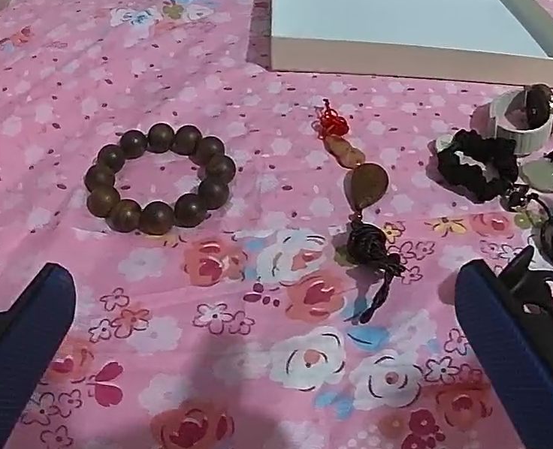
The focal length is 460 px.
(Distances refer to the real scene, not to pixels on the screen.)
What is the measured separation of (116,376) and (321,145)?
20.8 cm

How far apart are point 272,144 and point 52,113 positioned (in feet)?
0.56

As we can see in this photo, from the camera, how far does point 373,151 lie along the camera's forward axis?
32.5 centimetres

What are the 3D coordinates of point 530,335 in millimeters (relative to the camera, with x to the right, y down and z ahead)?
(49, 24, 80)

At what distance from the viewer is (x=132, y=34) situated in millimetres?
410

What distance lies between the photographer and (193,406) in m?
0.20

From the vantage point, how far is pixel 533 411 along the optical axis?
73mm

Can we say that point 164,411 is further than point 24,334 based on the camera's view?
Yes

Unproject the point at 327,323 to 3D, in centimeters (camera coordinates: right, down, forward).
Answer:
(2.6, 5.1, 23.4)

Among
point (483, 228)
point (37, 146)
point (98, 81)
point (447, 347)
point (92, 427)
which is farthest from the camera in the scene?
point (98, 81)

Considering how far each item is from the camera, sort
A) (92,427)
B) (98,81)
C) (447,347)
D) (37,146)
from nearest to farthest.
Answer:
(92,427) < (447,347) < (37,146) < (98,81)

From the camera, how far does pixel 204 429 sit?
196 millimetres

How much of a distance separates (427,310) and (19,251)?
0.770ft

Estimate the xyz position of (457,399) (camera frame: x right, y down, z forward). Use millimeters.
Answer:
(87, 89, 204)

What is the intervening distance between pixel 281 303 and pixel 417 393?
0.08m

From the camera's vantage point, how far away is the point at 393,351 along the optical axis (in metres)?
0.22

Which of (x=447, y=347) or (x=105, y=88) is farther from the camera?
(x=105, y=88)

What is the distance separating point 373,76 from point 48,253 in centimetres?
30.2

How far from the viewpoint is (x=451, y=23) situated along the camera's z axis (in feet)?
1.54

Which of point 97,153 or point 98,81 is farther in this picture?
point 98,81

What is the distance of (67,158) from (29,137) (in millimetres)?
35

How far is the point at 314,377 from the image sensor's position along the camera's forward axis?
21.4 cm

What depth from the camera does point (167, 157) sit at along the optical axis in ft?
1.03
